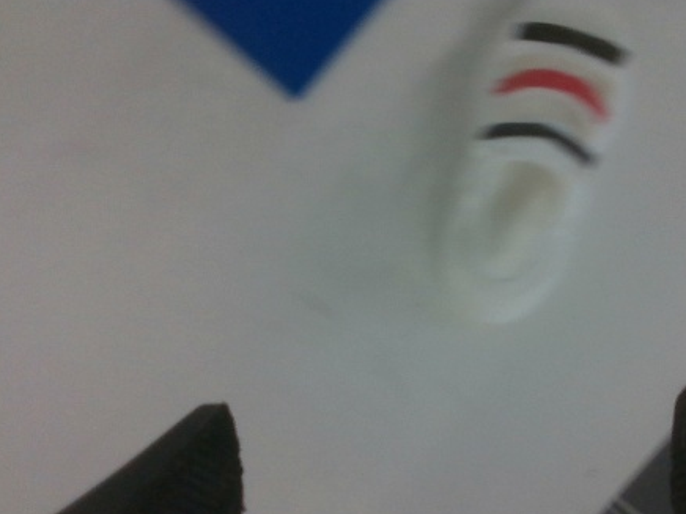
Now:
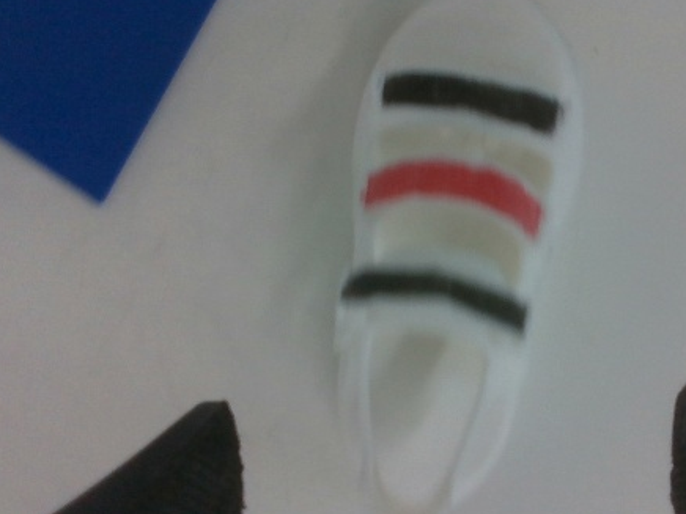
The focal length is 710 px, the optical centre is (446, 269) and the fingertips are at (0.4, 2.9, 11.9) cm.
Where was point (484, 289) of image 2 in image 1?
[571, 139]
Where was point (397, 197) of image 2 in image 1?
[520, 87]
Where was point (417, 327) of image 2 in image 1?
[528, 158]
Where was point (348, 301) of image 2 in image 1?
[485, 140]
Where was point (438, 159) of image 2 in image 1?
[551, 70]
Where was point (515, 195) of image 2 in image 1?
[594, 95]
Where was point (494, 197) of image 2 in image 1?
[581, 93]
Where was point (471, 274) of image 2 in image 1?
[564, 130]
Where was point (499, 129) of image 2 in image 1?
[588, 59]
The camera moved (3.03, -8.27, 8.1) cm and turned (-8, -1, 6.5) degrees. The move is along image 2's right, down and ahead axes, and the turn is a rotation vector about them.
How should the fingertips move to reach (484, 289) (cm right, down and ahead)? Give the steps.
Same point in image 1: (571, 139)
Lens distortion: small
Without the rotation = (571, 139) rotated by (8, 1, -6.5) degrees = (567, 18)
Shift in y = 18 − 289 = -271 px
Pixels from centre = 18 − 269 = -251 px
Depth = (focal length × move down − pixels from centre × move ahead) ÷ shift = (710 × (-8.27) − (-251) × 8.1) ÷ (-271) = (-5871.7 − (-2033.1)) ÷ (-271) = -3838.6 ÷ (-271) = 14.2 cm
Right of the camera = (x − centre x) × depth ÷ focal length = (484 − 446) × 14.2 ÷ 710 = 0.8 cm
Down from the camera = (y − centre y) × depth ÷ focal length = (289 − 269) × 14.2 ÷ 710 = 0.4 cm
From the fingertips = (right, down, depth) − fingertips = (0.8, 0.4, 14.2) − (0.4, 2.9, 11.9) = (0.4, -2.5, 2.3) cm
Between the fingers? no
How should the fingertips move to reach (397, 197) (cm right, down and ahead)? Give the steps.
Same point in image 1: (520, 87)
Lens distortion: small
Without the rotation = (520, 87) rotated by (8, 1, -6.5) degrees = (508, -32)
Shift in y = -32 − 197 = -229 px
Pixels from centre = -32 − 269 = -301 px
Depth = (focal length × move down − pixels from centre × move ahead) ÷ shift = (710 × (-8.27) − (-301) × 8.1) ÷ (-229) = (-5871.7 − (-2438.1)) ÷ (-229) = -3433.6 ÷ (-229) = 15.0 cm
Right of the camera = (x − centre x) × depth ÷ focal length = (397 − 446) × 15.0 ÷ 710 = -1.0 cm
Down from the camera = (y − centre y) × depth ÷ focal length = (197 − 269) × 15.0 ÷ 710 = -1.5 cm
From the fingertips = (right, down, depth) − fingertips = (-1.0, -1.5, 15.0) − (0.4, 2.9, 11.9) = (-1.4, -4.4, 3.1) cm
Between the fingers? no
